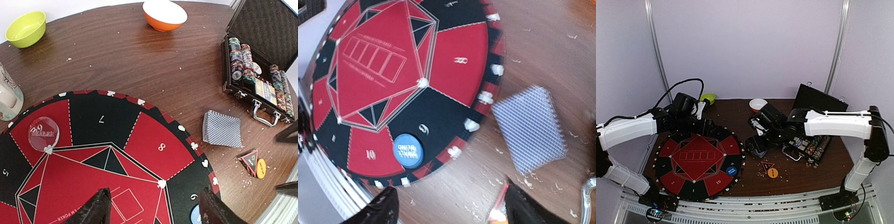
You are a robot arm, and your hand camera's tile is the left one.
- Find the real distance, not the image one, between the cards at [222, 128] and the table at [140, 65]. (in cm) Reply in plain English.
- The actual distance between the cards at [222, 128] and the table at [140, 65] is close to 21.5 centimetres.
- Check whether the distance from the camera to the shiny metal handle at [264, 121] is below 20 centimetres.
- No.
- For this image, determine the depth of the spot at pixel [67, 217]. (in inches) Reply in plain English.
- Looking through the camera, the spot at pixel [67, 217] is about 7.6 inches away.
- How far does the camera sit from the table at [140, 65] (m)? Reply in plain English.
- Measured from the camera, the table at [140, 65] is 0.324 metres away.
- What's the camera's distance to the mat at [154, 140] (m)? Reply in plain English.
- The z-distance from the camera to the mat at [154, 140] is 0.273 metres.
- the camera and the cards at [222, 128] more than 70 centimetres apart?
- No.
